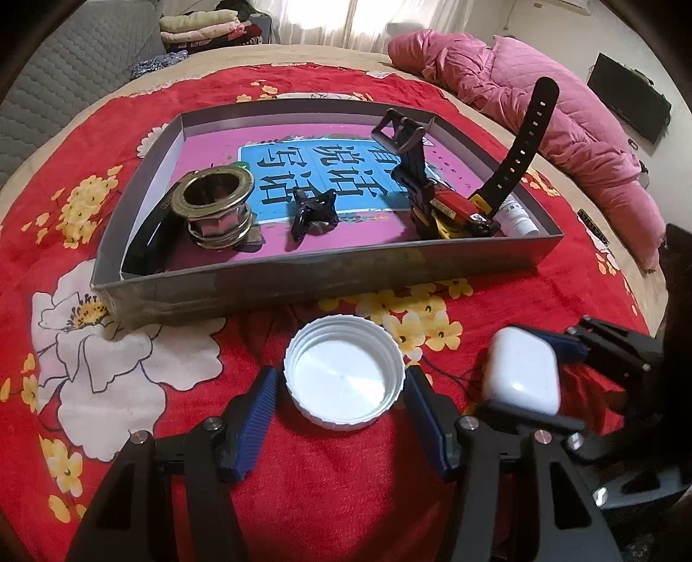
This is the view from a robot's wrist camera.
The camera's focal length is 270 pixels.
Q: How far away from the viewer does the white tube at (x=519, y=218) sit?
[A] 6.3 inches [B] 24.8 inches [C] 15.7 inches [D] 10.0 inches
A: [A]
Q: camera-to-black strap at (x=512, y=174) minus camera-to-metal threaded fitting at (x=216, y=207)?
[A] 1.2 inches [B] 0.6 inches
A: [A]
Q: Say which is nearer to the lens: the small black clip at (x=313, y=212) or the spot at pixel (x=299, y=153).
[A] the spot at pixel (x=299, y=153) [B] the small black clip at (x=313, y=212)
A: [B]
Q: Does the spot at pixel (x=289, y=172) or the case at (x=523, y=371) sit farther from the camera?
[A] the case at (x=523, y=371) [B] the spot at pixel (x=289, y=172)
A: [B]
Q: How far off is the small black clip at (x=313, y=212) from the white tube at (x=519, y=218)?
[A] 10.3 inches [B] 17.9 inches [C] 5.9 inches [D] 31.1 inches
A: [C]
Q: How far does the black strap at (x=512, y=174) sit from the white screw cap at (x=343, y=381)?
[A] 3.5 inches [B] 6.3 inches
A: [B]
